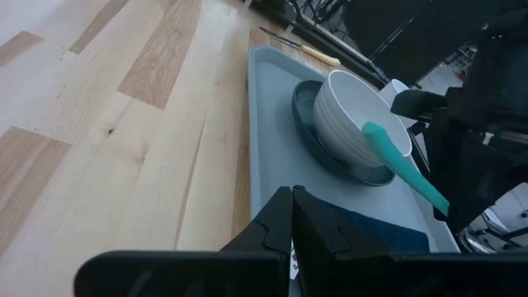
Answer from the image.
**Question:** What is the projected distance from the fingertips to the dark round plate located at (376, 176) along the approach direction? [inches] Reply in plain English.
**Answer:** Along where the gripper points, the separation between its tips and the dark round plate located at (376, 176) is 9.9 inches.

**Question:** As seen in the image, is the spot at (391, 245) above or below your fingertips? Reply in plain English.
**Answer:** In the image, the spot at (391, 245) is below the fingertips.

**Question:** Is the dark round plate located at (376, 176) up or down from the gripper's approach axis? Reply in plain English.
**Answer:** In the tool frame, pointing straight at the dark round plate located at (376, 176) requires the gripper to move down.

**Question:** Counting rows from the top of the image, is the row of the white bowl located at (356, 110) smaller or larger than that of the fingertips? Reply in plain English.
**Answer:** The row number is smaller for the white bowl located at (356, 110).

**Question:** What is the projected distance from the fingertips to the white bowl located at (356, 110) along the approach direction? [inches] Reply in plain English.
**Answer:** Along where the gripper points, the separation between its tips and the white bowl located at (356, 110) is 12.8 inches.

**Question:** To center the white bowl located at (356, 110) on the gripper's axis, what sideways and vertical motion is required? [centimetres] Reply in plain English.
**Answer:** The in-plane displacement from the gripper axis to the white bowl located at (356, 110) amounts to 13.5 centimetres to the right and 3.6 centimetres down.

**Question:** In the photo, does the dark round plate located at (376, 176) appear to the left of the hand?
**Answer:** No

